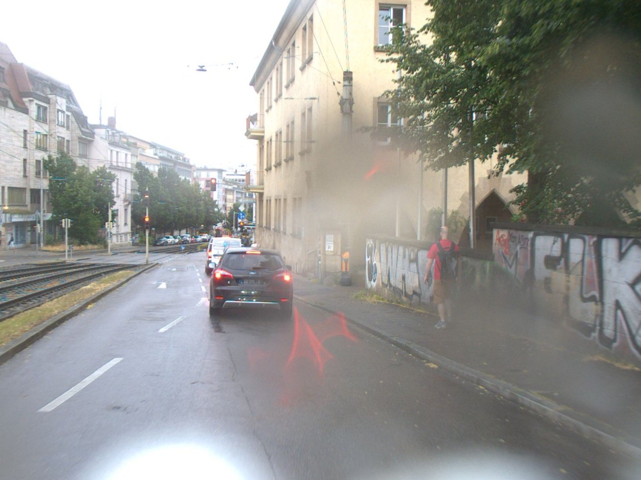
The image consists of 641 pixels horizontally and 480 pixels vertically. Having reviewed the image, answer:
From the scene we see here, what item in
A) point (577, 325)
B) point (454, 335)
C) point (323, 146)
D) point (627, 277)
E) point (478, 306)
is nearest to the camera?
point (627, 277)

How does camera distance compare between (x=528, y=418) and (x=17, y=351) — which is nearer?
(x=528, y=418)

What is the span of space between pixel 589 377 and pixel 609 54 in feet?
12.1

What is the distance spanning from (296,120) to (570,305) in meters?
28.2

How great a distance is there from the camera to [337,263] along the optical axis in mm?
29142

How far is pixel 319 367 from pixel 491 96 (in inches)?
236

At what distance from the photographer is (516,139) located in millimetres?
13898

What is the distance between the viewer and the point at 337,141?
3105 centimetres

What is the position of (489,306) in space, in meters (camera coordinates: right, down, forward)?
(3.03, 1.14, 13.61)

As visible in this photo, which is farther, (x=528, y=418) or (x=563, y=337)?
(x=563, y=337)

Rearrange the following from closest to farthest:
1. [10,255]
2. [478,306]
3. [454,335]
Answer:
[454,335], [478,306], [10,255]

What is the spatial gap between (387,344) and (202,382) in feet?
16.0

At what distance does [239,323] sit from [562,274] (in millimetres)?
6918

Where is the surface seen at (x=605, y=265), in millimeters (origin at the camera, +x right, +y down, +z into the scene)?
(3722, 319, 9998)

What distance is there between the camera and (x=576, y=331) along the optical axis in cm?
1074

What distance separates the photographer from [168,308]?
738 inches

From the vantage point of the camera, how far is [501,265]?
43.4 feet

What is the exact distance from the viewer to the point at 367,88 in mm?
31185

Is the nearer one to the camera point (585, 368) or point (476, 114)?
point (585, 368)

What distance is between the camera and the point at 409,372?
10.3 metres

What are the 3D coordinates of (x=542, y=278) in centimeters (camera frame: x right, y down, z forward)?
(342, 57, 1177)

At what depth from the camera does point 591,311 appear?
1038 cm

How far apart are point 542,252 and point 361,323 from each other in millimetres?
5101
